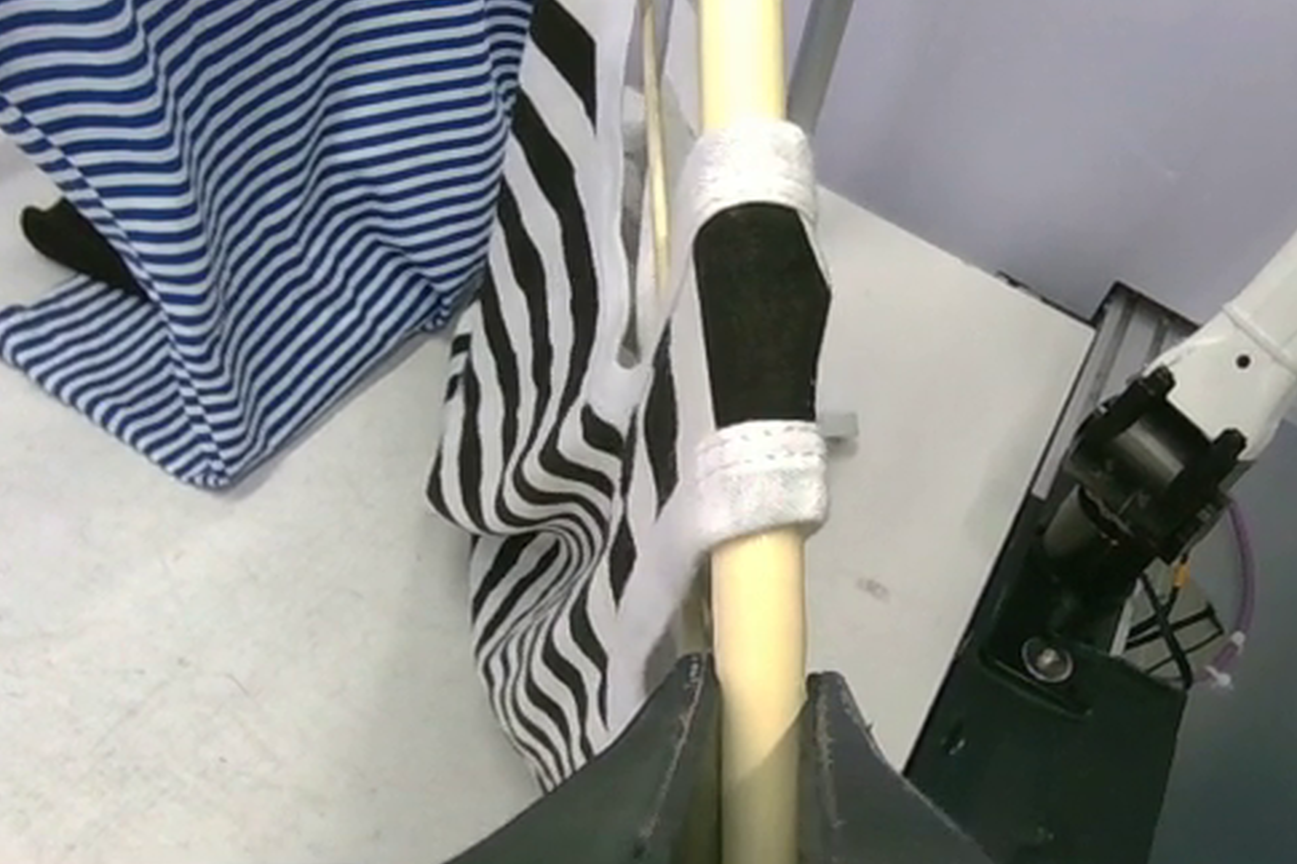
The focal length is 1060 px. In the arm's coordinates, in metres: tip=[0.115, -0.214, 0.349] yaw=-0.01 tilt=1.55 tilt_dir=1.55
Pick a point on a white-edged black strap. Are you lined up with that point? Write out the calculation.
White-edged black strap: pixel (758, 316)
Spot straight below the gripper: (763, 689)
Offset right in the picture ≈ -0.013 m
Offset up in the picture ≈ 0.021 m
Picture right, in the arm's axes = (cos(yaw), sin(yaw)) = (cos(-0.01), sin(-0.01)) = (1.000, -0.010)
Picture up, in the arm's axes = (-sin(yaw), cos(yaw)) = (0.010, 1.000)
Move = offset right × picture right + offset up × picture up = -0.013 × (1.000, -0.010) + 0.021 × (0.010, 1.000) = (-0.013, 0.021) m
Goal = tip + move = (0.115, -0.214) + (-0.013, 0.021) = (0.102, -0.193) m
Length of the move = √((-0.013)² + 0.021²) = 0.025 m
Lined up (within 0.02 m)? 0.025 ≥ 0.02, so no
